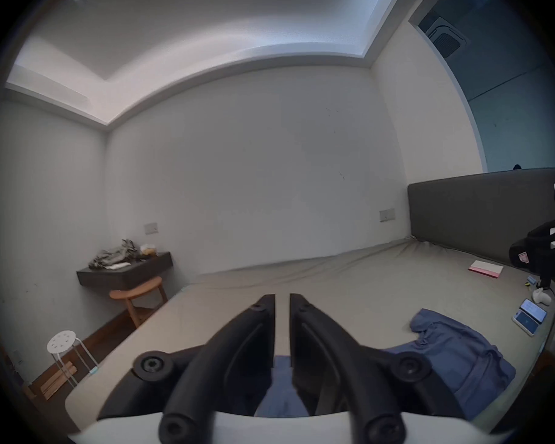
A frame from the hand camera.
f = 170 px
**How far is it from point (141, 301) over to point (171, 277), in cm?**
Best guess: 56.5 centimeters.

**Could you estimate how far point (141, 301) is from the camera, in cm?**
137.3 centimeters from the camera.

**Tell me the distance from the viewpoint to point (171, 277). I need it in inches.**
Roughly 56.2 inches.

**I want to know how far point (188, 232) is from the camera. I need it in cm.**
Looks like 139.0 centimeters.

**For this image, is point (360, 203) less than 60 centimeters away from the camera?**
No.

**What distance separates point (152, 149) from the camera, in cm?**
It's roughly 133.2 centimeters from the lens.

